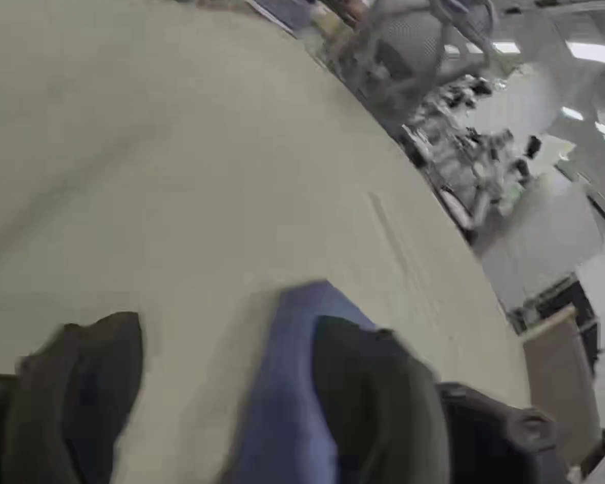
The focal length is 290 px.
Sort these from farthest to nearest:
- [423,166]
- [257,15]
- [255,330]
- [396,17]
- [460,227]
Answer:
1. [423,166]
2. [460,227]
3. [257,15]
4. [396,17]
5. [255,330]

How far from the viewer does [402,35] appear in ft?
2.967

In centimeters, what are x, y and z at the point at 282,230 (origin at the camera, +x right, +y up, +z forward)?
(-1.8, 1.0, 26.1)

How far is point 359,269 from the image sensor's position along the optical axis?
33.8 centimetres

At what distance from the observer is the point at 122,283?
0.437ft

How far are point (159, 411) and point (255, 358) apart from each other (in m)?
0.071

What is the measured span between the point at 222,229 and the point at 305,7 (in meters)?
1.328

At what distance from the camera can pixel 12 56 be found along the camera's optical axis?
0.110 meters

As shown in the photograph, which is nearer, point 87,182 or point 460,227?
point 87,182

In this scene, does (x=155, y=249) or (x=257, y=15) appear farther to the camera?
(x=257, y=15)

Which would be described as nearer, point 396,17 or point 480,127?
point 396,17

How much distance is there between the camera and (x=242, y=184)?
9.78 inches

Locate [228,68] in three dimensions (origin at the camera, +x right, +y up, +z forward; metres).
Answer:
(-0.097, 0.248, 0.359)

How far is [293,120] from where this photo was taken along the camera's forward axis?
0.423 meters

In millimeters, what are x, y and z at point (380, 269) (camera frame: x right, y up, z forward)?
(102, -38, 377)

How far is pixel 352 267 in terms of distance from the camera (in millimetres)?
325

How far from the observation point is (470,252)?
3.725 feet

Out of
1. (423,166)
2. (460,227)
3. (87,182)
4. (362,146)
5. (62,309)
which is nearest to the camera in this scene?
(62,309)

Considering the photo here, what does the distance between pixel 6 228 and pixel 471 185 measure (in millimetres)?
4092

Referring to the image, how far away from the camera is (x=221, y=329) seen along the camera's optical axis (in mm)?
167

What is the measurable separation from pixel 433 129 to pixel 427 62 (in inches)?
112.53

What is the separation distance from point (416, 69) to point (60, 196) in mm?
1219

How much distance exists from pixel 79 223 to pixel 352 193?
375mm
